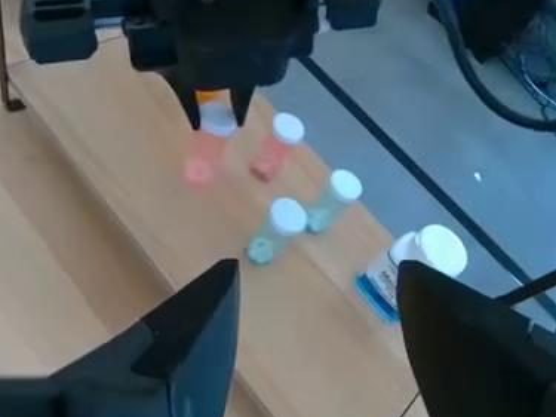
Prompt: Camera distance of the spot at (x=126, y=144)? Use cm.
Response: 38.7 centimetres.

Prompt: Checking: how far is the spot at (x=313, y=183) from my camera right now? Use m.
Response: 0.441 metres.

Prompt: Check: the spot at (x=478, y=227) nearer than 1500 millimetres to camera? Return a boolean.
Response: False

